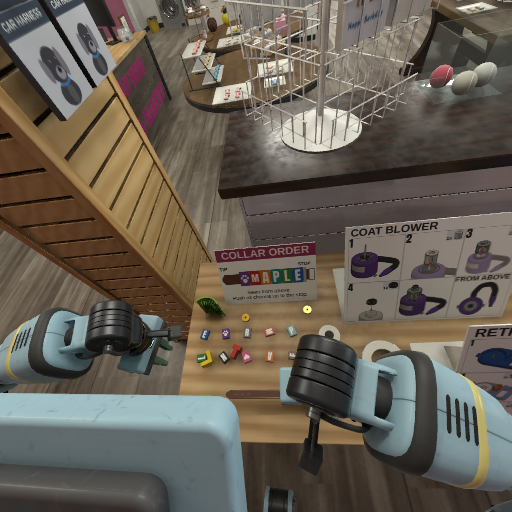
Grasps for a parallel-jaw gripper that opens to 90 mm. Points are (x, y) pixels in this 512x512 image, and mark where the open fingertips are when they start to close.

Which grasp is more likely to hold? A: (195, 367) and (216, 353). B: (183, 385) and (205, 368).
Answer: A

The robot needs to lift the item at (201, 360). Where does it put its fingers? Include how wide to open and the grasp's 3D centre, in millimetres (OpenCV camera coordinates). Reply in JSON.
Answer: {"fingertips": [[206, 346], [209, 374]], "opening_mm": 81, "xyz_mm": [-144, 309, 727]}

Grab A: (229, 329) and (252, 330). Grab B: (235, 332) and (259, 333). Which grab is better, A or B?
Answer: B

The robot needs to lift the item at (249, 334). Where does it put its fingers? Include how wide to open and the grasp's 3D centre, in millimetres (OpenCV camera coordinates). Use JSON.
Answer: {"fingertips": [[239, 332], [255, 333]], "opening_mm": 49, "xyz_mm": [-27, 238, 759]}

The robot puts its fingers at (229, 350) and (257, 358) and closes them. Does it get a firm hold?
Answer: Yes

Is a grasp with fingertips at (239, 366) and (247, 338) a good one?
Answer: No

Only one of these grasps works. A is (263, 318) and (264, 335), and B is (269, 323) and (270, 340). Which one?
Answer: B

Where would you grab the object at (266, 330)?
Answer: [[267, 342], [272, 322]]

